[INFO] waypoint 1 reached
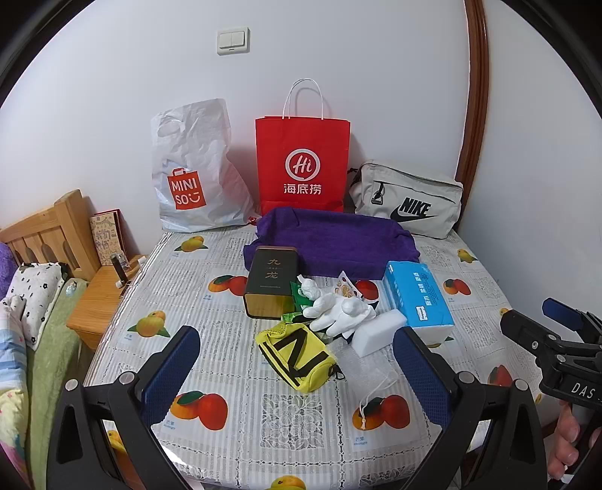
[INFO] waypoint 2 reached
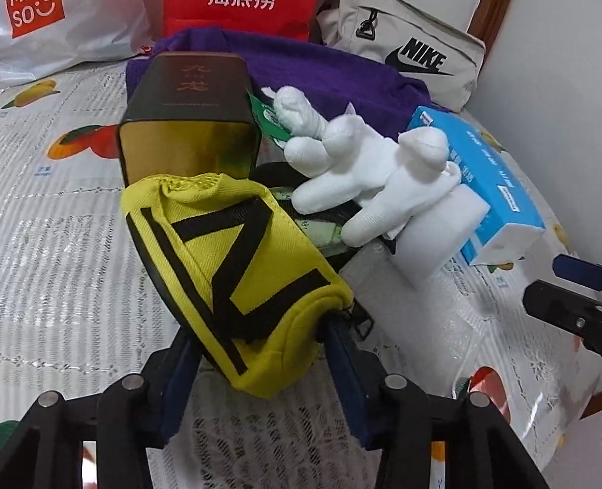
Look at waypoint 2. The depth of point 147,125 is 12.8 cm.
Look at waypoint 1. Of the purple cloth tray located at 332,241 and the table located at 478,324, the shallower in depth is the table.
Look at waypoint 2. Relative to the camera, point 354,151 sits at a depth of 14.1 cm.
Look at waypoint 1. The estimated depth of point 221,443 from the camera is 21.0 cm.
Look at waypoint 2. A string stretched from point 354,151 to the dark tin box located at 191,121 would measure 8.3 cm.
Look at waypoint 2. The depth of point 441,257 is 16.3 cm.
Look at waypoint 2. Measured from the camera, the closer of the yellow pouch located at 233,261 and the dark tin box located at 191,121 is the yellow pouch.
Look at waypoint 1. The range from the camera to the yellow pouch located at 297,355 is 29.1 cm.
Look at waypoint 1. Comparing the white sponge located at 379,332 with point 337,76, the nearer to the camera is the white sponge located at 379,332.
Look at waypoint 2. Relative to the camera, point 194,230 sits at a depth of 11.6 cm.
